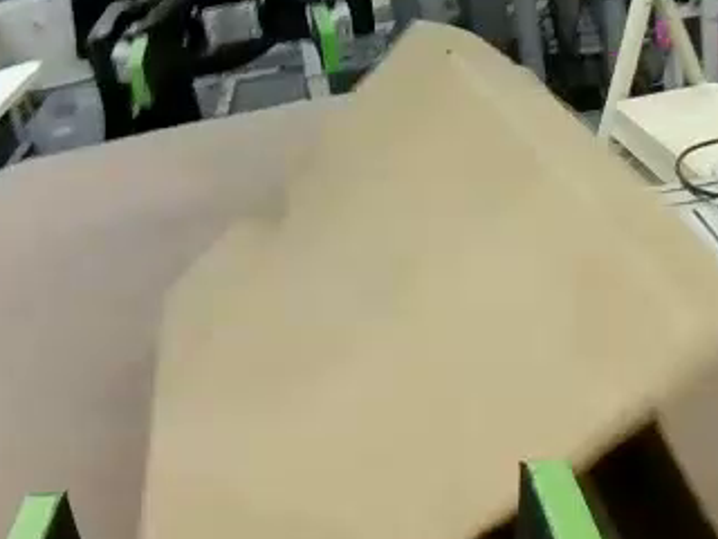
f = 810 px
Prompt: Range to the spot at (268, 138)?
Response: Maybe 78.2 centimetres.

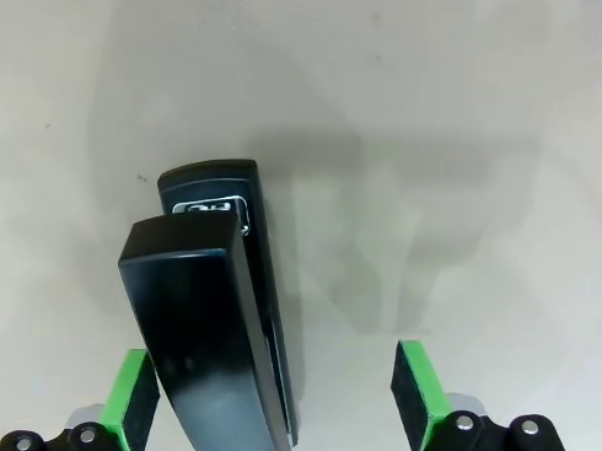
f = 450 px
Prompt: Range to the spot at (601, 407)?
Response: Maybe 17.8 centimetres.

